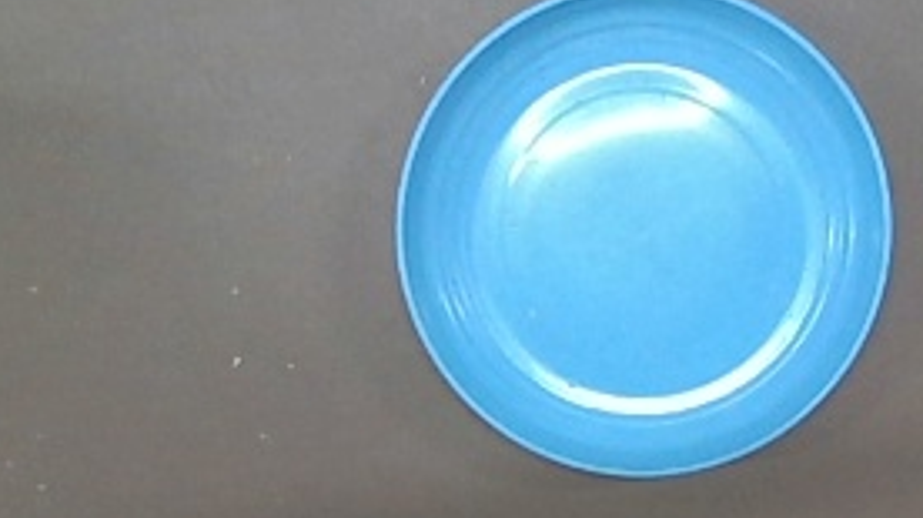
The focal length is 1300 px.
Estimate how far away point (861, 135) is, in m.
0.52
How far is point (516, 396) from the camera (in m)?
0.54
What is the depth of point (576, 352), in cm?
54.5
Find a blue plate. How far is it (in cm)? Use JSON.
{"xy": [643, 225], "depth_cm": 53.8}
